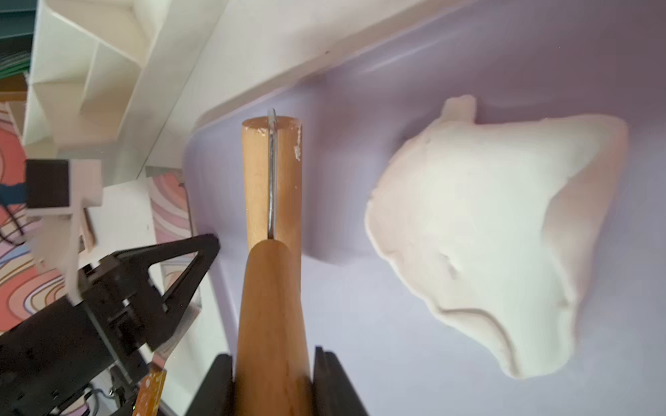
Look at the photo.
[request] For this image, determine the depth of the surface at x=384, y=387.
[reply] Around 0.224 meters
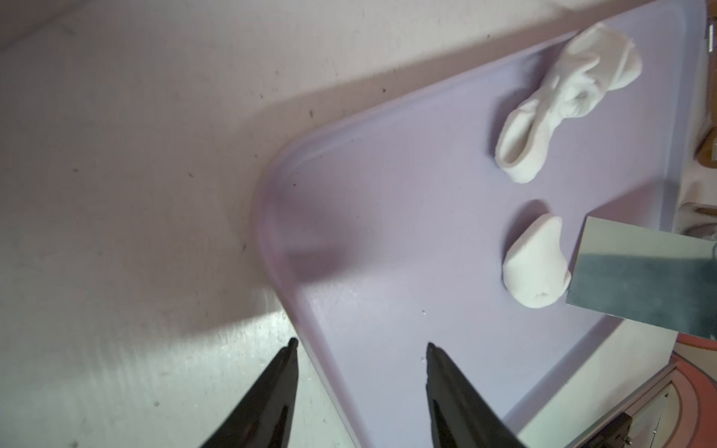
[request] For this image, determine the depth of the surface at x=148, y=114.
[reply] Around 0.082 meters
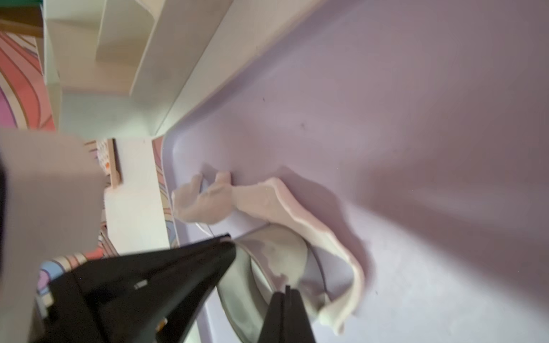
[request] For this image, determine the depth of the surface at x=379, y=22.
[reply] Around 0.103 meters
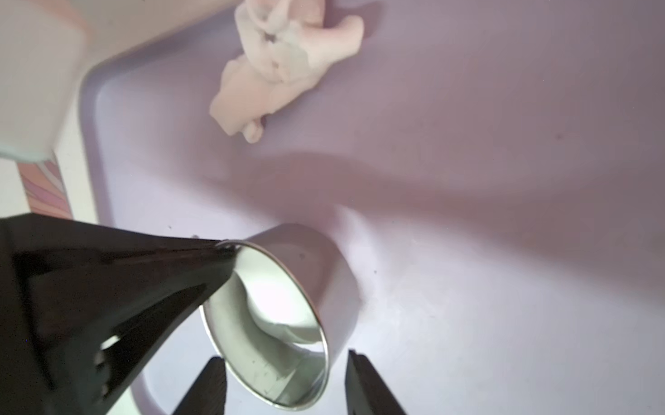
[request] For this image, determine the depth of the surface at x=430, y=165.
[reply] Around 0.146 meters
